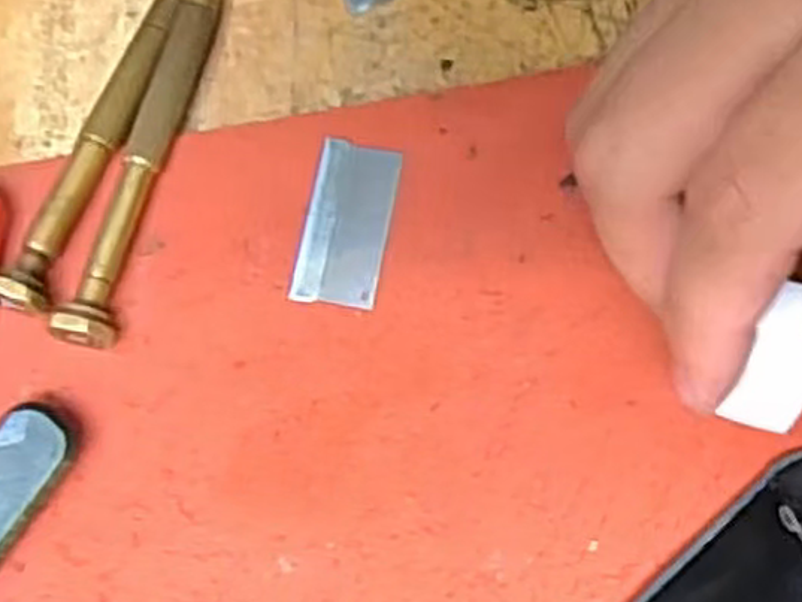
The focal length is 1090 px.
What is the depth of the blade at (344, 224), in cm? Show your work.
Edges: (363, 145), (329, 304)
Physical size: about 3.7 cm
Size in the image = sqrt((363 - 329)^2 + (304 - 145)^2) = 163 px
Distance = focal length * physical size / size in the image = 1090 * 3.7 / 163 = 24.7 cm
